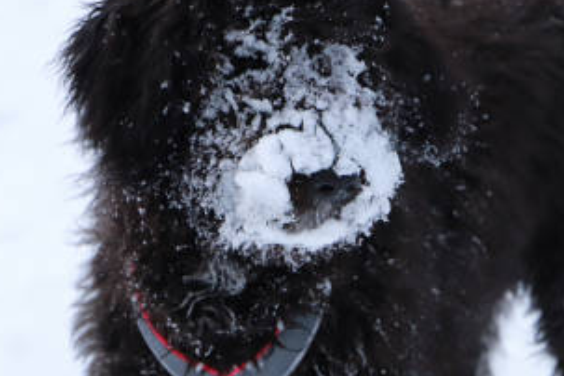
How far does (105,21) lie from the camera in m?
2.28

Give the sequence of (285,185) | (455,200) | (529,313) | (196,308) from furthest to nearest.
1. (529,313)
2. (455,200)
3. (196,308)
4. (285,185)

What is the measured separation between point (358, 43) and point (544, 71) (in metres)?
0.97

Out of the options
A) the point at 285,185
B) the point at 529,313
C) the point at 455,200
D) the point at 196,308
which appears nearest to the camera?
the point at 285,185

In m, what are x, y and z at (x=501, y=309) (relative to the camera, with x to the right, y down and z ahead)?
(0.74, 0.41, 3.36)

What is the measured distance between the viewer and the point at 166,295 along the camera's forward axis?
91.8 inches

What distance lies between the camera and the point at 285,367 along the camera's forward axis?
2359mm

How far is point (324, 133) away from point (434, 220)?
87cm

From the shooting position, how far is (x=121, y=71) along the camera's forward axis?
2.24m

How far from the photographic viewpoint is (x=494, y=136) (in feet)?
9.47

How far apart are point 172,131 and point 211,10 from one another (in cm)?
27

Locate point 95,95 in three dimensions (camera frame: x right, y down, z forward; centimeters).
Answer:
(-41, -20, 227)

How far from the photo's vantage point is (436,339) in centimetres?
281

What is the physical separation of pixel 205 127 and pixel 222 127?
48 millimetres

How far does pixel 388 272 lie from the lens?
2483 millimetres

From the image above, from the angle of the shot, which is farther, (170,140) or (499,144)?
(499,144)

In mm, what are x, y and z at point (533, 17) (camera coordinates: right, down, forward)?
(760, -516, 3031)

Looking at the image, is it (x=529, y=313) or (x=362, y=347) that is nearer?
(x=362, y=347)

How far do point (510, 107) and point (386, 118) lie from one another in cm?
77

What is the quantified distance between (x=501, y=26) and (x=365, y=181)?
3.97 ft

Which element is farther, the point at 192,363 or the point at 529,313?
the point at 529,313

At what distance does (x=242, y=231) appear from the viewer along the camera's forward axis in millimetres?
2061

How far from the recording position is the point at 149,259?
2.32m
